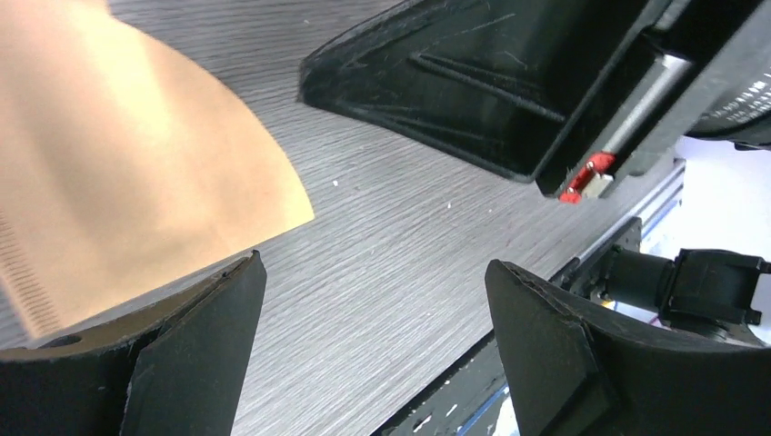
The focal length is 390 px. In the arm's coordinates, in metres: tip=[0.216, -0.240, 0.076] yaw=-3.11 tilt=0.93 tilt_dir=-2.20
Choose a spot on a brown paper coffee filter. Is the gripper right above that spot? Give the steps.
Brown paper coffee filter: at (151, 183)
Going straight down, the gripper lands at: (294, 236)
Gap right in the picture ≈ -0.061 m
Gap up in the picture ≈ 0.031 m
Picture right, in the arm's axes = (cos(yaw), sin(yaw)) = (cos(-3.11), sin(-3.11)) = (-1.000, -0.032)
Picture up, in the arm's axes = (-sin(yaw), cos(yaw)) = (0.032, -1.000)
Move = gap right × picture right + gap up × picture up = -0.061 × (-1.000, -0.032) + 0.031 × (0.032, -1.000) = (0.062, -0.029) m
Goal = tip + move = (0.216, -0.240) + (0.062, -0.029) = (0.278, -0.269) m
Distance to move = √(0.062² + (-0.029)²) = 0.068 m
Lined up (within 0.02 m)? 0.068 ≥ 0.02, so no
